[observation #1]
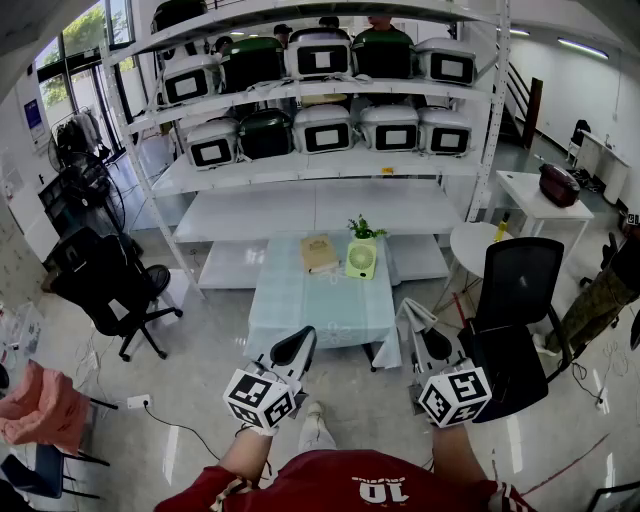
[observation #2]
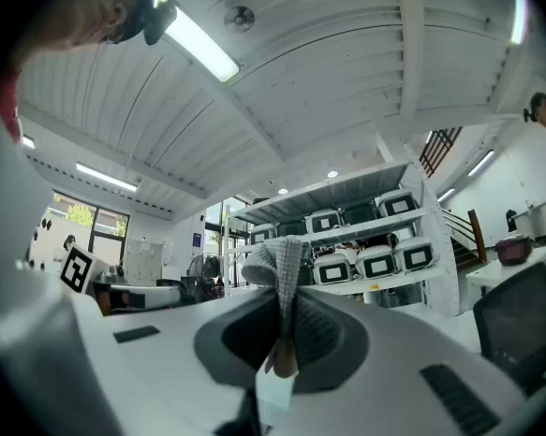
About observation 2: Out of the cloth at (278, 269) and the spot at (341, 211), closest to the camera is the cloth at (278, 269).
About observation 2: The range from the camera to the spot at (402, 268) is 78 cm.
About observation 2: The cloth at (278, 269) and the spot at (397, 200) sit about 130 cm from each other.
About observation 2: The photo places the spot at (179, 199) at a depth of 333 cm.
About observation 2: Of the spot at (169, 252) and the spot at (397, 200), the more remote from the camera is the spot at (169, 252).
